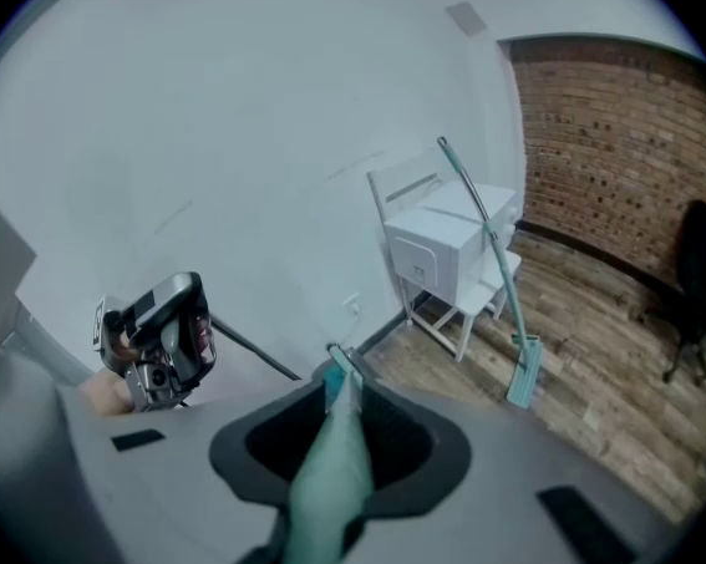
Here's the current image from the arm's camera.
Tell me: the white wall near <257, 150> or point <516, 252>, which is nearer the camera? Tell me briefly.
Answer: Should be the white wall near <257, 150>.
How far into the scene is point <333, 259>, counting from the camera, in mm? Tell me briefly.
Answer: Maybe 705 mm.
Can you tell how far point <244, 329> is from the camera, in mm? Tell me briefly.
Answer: Maybe 618 mm.
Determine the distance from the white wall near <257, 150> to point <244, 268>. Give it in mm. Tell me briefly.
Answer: Close to 354 mm.
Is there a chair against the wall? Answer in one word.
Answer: Yes
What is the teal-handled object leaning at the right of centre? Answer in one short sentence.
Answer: It is a flat mop.
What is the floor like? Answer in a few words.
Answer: Brown wood planks
